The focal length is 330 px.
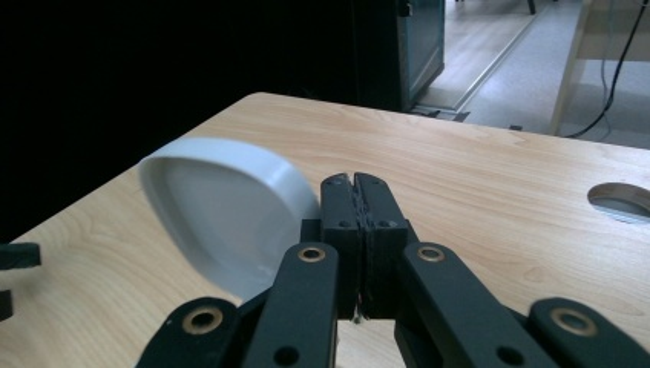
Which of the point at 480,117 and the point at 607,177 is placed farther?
the point at 480,117

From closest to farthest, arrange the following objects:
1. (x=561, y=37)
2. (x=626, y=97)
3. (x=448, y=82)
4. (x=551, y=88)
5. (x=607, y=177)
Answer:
(x=607, y=177) < (x=626, y=97) < (x=551, y=88) < (x=448, y=82) < (x=561, y=37)

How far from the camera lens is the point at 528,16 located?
253.5 cm

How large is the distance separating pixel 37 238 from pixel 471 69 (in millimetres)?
2158

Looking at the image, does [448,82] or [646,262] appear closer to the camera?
[646,262]

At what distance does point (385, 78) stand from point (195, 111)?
81.9cm

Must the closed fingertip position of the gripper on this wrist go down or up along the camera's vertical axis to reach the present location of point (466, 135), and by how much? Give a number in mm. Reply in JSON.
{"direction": "up", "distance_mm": 62}

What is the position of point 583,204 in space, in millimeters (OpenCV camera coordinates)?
(216, 18, 276)

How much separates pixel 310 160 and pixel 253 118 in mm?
172

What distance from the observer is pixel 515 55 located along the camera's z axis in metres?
2.031

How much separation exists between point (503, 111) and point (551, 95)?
0.259 m

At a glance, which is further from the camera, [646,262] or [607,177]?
[607,177]

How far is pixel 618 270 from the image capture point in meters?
0.228

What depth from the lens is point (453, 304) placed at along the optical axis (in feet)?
0.186

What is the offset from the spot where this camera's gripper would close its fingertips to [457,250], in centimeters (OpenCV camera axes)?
(9.8, 4.7, 15.4)

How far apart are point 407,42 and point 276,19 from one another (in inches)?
23.92

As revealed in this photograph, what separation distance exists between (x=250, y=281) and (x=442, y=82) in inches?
79.25

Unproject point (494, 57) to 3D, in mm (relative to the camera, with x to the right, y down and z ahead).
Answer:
(1060, -787, 2066)

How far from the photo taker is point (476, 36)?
2.424 meters

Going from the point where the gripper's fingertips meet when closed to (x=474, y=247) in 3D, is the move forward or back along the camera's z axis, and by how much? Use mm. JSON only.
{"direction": "forward", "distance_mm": 153}

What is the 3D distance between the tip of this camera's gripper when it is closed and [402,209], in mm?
213

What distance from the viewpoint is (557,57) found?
1.914 meters

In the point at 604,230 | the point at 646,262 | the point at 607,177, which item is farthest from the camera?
the point at 607,177

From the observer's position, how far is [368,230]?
0.081 metres

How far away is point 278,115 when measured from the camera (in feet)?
1.721

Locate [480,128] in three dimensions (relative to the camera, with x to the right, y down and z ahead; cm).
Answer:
(18.4, -6.5, 39.1)

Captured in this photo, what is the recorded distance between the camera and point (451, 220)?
29.2cm
